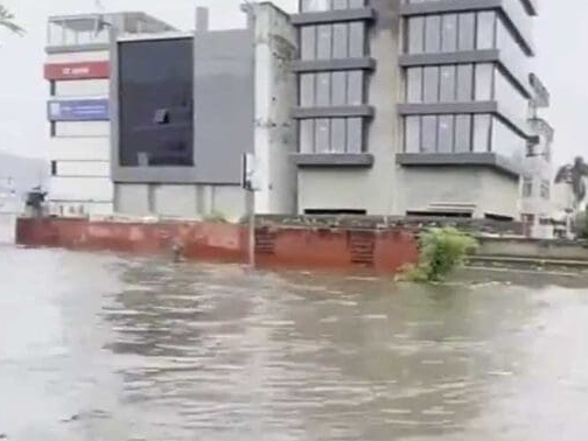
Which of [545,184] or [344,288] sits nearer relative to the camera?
[344,288]

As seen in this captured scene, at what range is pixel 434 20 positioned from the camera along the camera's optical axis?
48.2m

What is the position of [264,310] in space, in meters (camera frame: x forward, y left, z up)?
(16.88, 0.58, -1.77)

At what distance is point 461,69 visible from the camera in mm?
47247

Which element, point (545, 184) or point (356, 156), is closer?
point (356, 156)

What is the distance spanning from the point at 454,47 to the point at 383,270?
69.3ft

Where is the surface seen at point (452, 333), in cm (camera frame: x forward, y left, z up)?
(1416, -260, -185)

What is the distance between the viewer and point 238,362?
10690mm

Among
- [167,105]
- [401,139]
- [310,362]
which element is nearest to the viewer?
[310,362]

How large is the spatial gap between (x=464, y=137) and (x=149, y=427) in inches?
1636

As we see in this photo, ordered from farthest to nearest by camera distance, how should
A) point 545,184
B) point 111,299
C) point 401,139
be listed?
point 545,184 > point 401,139 > point 111,299

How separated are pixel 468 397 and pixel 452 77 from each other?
40482 millimetres

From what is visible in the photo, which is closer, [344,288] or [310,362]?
[310,362]

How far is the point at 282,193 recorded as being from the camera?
56109 millimetres

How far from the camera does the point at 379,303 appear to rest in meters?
18.8

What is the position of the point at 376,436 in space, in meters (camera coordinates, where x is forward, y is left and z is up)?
(7.12, -0.68, -1.79)

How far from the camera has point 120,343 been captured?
1211cm

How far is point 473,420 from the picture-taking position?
308 inches

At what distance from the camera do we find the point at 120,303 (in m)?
17.5

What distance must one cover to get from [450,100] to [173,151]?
20.2 meters

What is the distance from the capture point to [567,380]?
10043mm

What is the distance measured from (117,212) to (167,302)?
4339 centimetres

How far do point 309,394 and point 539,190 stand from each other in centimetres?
6751
